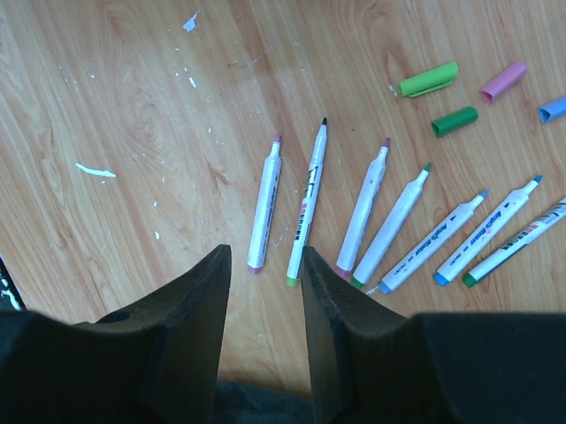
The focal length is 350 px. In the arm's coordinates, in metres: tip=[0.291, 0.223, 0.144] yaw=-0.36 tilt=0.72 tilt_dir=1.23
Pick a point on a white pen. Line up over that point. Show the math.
White pen: at (317, 161)
Where the gripper would land: (274, 211)
Gap right in the picture ≈ 0.033 m
Gap up in the picture ≈ 0.040 m
Picture right, in the arm's axes = (cos(yaw), sin(yaw)) = (cos(-0.36), sin(-0.36)) = (0.936, -0.352)
Picture up, in the arm's axes = (-sin(yaw), cos(yaw)) = (0.352, 0.936)
Move = gap right × picture right + gap up × picture up = 0.033 × (0.936, -0.352) + 0.040 × (0.352, 0.936) = (0.045, 0.026) m
Goal = tip + move = (0.291, 0.223) + (0.045, 0.026) = (0.336, 0.249) m
Length of the move = √(0.045² + 0.026²) = 0.052 m
Lined up before moving (within 0.02 m)? 0.052 ≥ 0.02, so no
